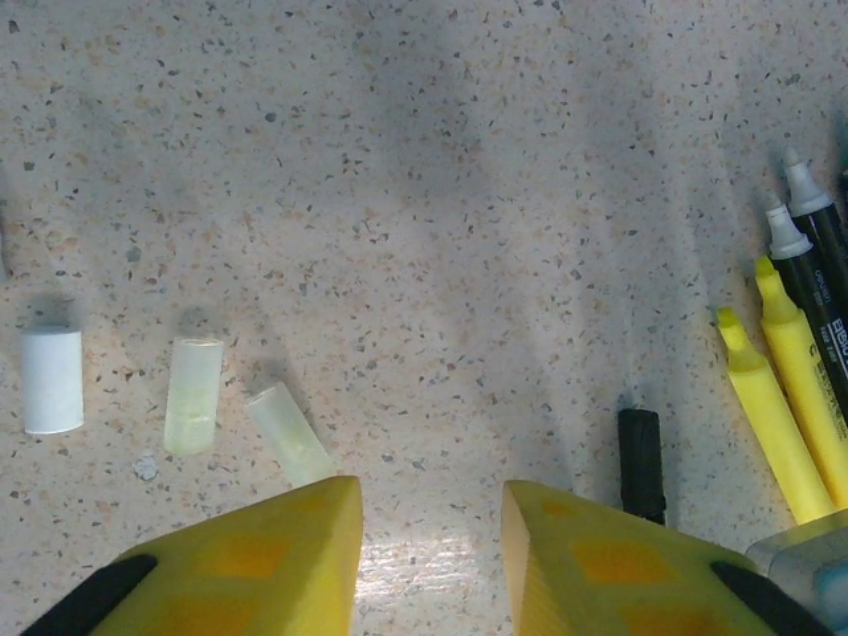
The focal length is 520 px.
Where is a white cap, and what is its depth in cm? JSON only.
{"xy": [51, 350], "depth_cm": 15.1}
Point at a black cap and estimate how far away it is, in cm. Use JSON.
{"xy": [643, 500], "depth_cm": 19.9}
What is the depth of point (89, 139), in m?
0.16
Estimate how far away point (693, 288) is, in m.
0.21
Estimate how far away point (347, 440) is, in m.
0.18
